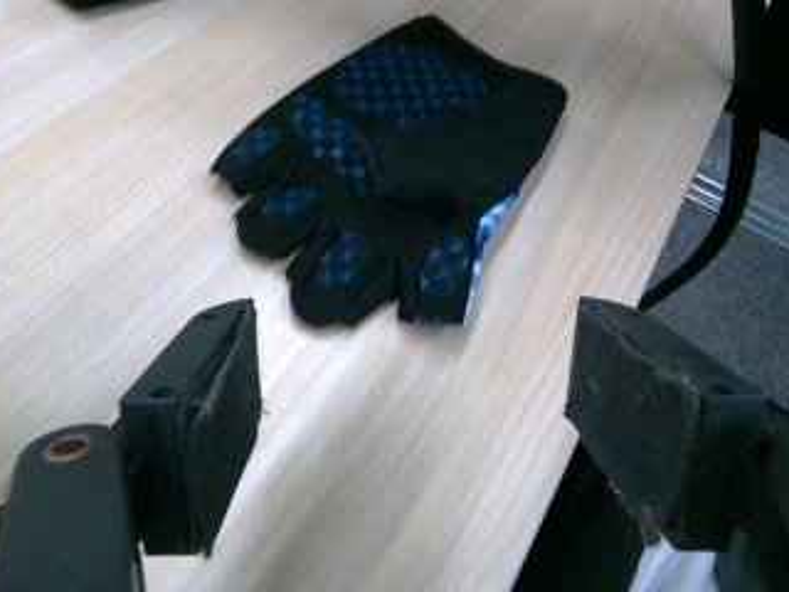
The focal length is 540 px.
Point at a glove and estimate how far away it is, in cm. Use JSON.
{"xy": [383, 161], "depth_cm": 16.5}
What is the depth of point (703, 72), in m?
0.241
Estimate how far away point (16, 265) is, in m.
0.148
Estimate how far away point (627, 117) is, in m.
0.218
